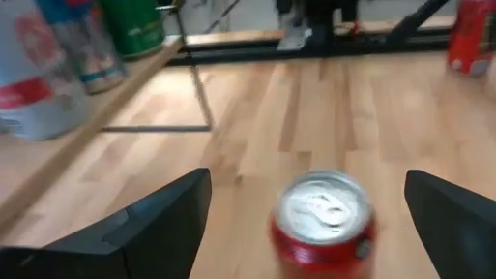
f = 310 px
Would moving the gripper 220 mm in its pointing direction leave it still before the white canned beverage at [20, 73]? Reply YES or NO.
NO
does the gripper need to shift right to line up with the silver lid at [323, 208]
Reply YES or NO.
YES
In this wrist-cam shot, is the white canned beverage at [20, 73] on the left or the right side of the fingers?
From what I can see, left.
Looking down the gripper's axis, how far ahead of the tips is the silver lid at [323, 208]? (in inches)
2.2 in from the fingertips.
